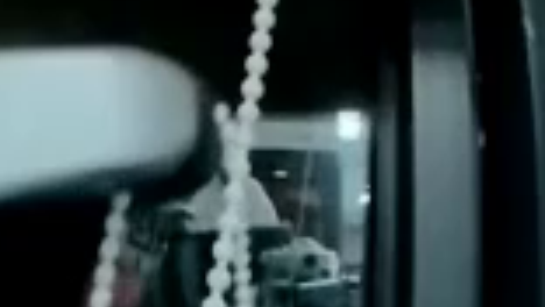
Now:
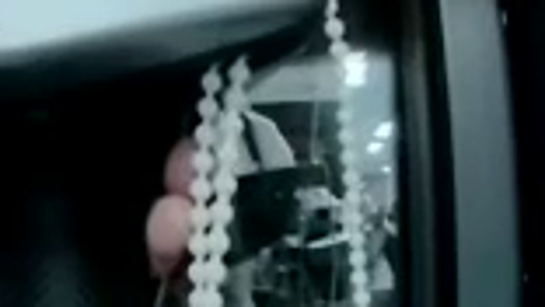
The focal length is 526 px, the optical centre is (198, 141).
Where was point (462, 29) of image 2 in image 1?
[434, 100]
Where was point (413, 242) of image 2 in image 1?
[376, 302]
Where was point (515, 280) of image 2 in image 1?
out of view
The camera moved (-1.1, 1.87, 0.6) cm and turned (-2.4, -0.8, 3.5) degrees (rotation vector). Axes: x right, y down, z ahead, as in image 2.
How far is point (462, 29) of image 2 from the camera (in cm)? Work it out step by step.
In image 1: (434, 100)
Lens distortion: too large to triangulate
Estimated depth ≈ 25.4 cm
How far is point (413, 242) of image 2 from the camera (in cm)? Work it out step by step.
In image 1: (376, 302)
Lens distortion: too large to triangulate
Estimated depth ≈ 29.5 cm
